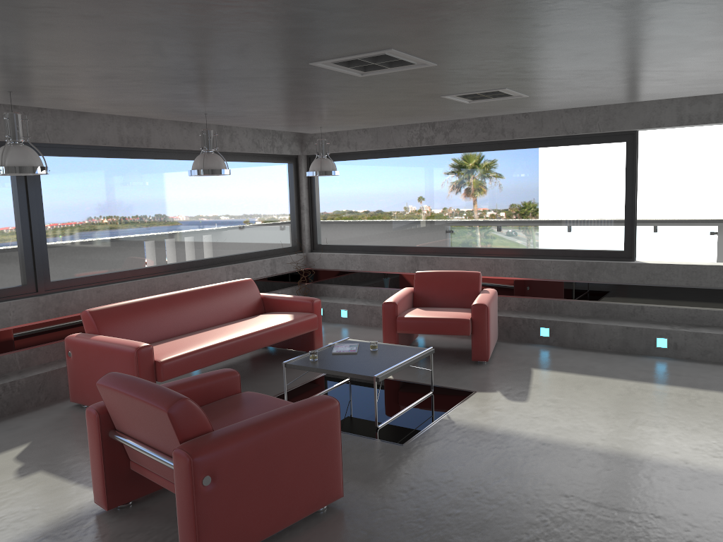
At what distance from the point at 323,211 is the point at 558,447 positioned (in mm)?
5951

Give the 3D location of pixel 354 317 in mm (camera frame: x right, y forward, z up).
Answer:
(-95, 8889, -667)

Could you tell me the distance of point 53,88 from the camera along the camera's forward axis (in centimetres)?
422

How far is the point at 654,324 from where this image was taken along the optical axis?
6983mm

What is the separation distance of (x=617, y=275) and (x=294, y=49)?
533cm

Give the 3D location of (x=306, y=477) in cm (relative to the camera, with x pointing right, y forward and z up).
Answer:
(-31, 355, -117)

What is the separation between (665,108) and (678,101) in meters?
0.13

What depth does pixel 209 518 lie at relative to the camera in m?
3.08

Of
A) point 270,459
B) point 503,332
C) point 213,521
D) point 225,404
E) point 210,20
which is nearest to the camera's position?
point 210,20

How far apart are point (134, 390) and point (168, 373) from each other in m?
2.07

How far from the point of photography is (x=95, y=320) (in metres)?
5.77

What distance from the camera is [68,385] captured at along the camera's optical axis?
6079 mm

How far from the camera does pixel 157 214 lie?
7.47 meters

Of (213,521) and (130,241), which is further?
(130,241)

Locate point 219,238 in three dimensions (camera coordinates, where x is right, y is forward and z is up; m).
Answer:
(-1.89, 8.33, 0.44)

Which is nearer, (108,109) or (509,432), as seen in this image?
(509,432)

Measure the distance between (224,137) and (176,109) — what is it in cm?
276

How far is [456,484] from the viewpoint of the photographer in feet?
13.1

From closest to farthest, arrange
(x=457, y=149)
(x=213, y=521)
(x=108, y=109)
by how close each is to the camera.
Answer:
(x=213, y=521) < (x=108, y=109) < (x=457, y=149)

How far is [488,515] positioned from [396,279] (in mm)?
5438

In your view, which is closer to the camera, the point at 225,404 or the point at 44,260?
the point at 225,404

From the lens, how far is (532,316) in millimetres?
7619

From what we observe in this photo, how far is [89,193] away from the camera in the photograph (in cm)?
670
